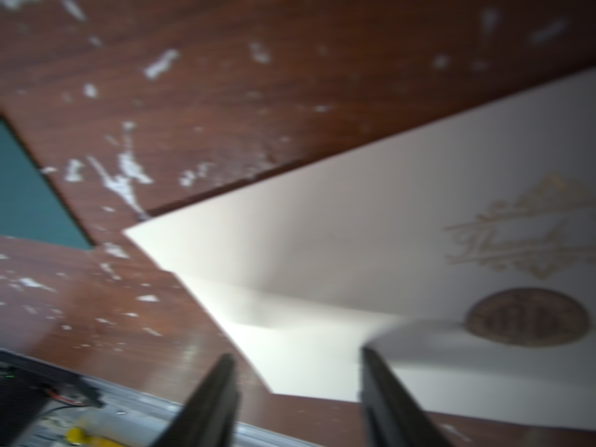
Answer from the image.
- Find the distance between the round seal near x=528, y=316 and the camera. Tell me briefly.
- Approximately 7.3 centimeters.
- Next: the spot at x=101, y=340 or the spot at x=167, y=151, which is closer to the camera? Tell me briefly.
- Looks like the spot at x=167, y=151.
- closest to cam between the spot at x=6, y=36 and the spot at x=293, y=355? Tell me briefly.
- The spot at x=6, y=36, it seems.
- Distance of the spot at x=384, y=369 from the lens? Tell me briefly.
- Somewhere near 8.2 centimeters.
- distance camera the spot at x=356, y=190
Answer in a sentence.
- I'd say 6.4 centimeters.
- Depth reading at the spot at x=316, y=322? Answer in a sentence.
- I'd estimate 9.9 centimeters.
